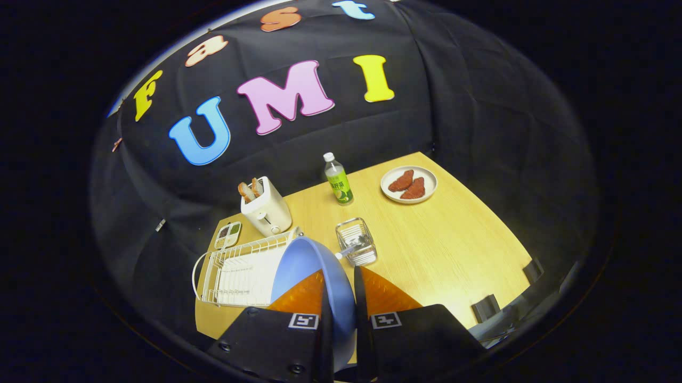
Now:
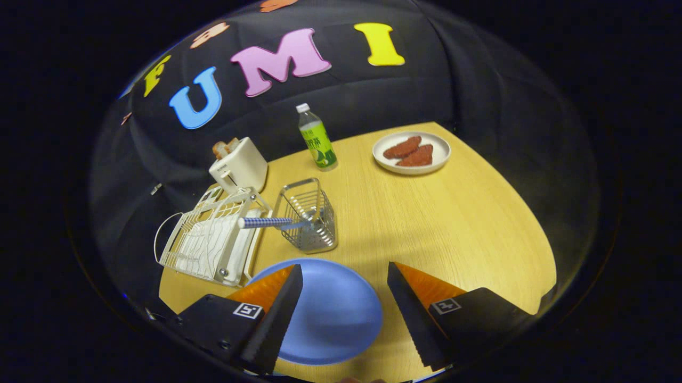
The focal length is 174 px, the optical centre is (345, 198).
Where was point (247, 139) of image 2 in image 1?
[265, 179]
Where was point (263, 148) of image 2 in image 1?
[276, 183]
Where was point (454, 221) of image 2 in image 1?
[448, 233]
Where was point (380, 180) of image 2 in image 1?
[391, 210]
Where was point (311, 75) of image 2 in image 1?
[317, 114]
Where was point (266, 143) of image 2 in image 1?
[277, 179]
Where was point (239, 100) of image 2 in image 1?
[249, 137]
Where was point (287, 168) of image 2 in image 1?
[306, 203]
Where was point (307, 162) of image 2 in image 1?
[324, 197]
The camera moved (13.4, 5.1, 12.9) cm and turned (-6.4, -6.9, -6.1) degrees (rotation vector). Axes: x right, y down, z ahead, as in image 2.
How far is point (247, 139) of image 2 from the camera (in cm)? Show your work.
Match in image 1: (265, 179)
Lens distortion: too large to triangulate
Estimated depth ≈ 50.8 cm
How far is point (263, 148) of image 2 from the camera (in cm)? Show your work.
Match in image 1: (276, 183)
Lens distortion: too large to triangulate
Estimated depth ≈ 67.9 cm
